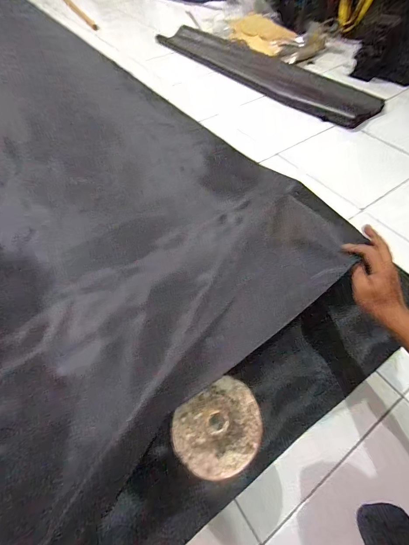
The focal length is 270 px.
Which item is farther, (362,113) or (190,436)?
(362,113)

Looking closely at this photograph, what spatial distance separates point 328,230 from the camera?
0.594 metres

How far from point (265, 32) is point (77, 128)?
121.4 cm

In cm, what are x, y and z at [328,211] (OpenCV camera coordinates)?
(35.6, -17.5, 76.6)

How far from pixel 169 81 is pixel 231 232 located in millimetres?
1222

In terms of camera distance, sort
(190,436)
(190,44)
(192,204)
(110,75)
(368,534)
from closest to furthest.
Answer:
(190,436) < (368,534) < (192,204) < (110,75) < (190,44)

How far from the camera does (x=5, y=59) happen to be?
5.350ft

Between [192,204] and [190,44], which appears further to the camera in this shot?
[190,44]

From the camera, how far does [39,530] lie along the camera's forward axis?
1.550 feet

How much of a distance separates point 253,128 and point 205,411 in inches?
51.56

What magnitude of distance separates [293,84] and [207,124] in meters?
0.457

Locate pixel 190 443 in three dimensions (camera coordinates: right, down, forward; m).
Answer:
(-0.022, 0.260, 0.405)

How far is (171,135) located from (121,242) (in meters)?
0.468

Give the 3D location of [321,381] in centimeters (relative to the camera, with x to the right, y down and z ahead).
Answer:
(26.1, 24.5, 59.5)

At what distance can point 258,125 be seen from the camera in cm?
130.4

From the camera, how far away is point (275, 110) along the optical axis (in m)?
1.269

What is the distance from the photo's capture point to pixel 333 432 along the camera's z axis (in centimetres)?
54.0

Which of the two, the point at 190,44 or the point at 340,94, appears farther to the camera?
the point at 190,44

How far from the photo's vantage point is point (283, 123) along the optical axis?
4.107 feet

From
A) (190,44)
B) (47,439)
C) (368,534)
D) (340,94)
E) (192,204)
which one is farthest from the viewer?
(190,44)

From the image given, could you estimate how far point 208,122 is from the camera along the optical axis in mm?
1333

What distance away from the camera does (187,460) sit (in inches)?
15.62

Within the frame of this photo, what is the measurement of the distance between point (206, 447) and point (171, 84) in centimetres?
172.2
